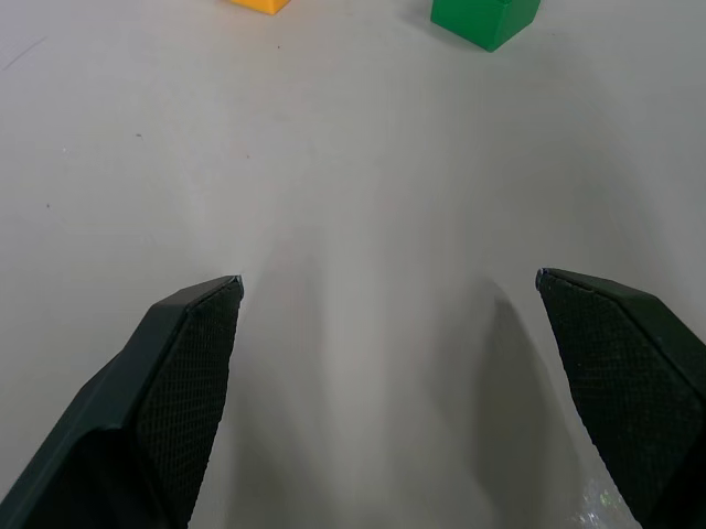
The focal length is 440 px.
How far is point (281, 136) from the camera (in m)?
0.143
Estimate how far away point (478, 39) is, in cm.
16.8
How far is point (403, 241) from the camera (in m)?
0.121
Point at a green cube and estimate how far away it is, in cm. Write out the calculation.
Location: (485, 17)
Endpoints: (439, 25), (527, 25)
Span in pixels = 527 − 439 = 88 px
Actual span ≈ 3.5 cm
Depth = focal length × actual span / span in pixels = 440 × 3.5 / 88 = 17.5 cm
